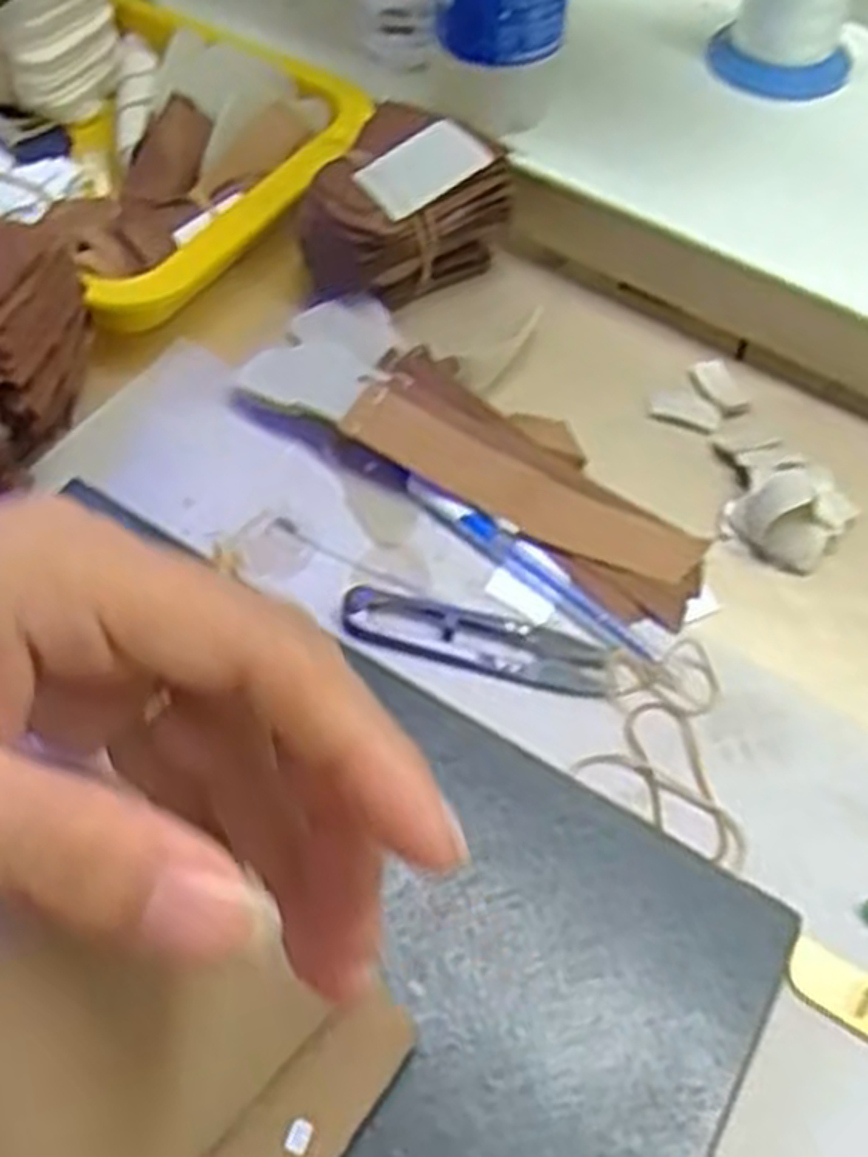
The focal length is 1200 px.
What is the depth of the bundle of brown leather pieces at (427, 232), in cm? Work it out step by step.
Edges: (301, 203), (512, 203)
Physical size parallel to the image plane ≈ 9.8 cm
Size in pixels = 512 - 301 = 211 px
Depth = focal length * physical size / size in pixels = 1200 * 9.8 / 211 = 55.7 cm
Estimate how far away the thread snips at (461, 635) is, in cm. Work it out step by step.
Edges: (341, 604), (614, 680)
Physical size parallel to the image plane ≈ 10.5 cm
Size in pixels = sqrt((614 - 341)^2 + (680 - 604)^2) = 283 px
Depth = focal length * physical size / size in pixels = 1200 * 10.5 / 283 = 44.5 cm
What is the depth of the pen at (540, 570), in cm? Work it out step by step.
Edges: (406, 487), (664, 655)
Physical size parallel to the image plane ≈ 11.9 cm
Size in pixels = sqrt((664 - 406)^2 + (655 - 487)^2) = 308 px
Depth = focal length * physical size / size in pixels = 1200 * 11.9 / 308 = 46.4 cm
